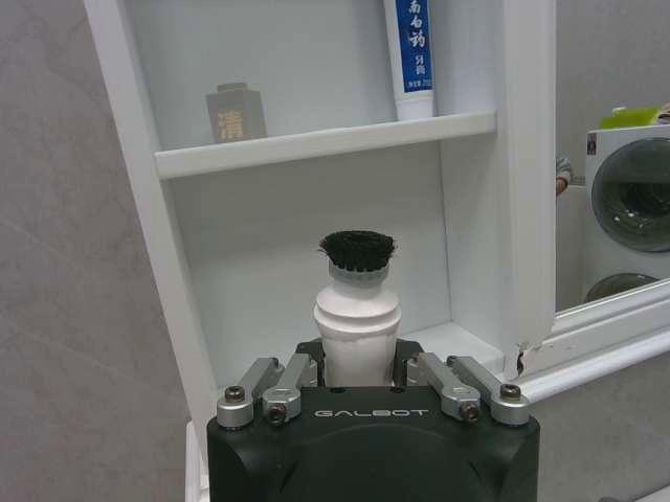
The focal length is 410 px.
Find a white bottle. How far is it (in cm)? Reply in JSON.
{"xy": [357, 313], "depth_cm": 17.5}
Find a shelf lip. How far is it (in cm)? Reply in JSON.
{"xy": [180, 162], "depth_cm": 26.4}
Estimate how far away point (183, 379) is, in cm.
29.0
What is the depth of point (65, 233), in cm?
33.7
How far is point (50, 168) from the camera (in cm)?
32.4
